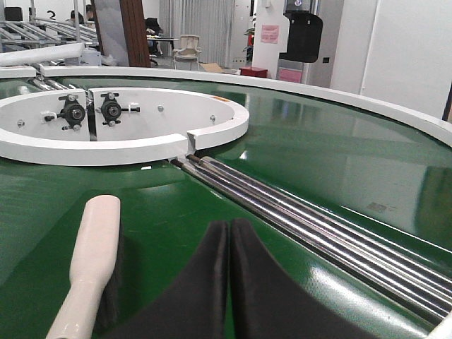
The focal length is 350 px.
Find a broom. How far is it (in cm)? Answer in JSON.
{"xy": [88, 262], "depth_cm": 29.1}
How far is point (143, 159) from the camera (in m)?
0.637
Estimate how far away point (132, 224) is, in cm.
45.7
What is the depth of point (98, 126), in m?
1.118
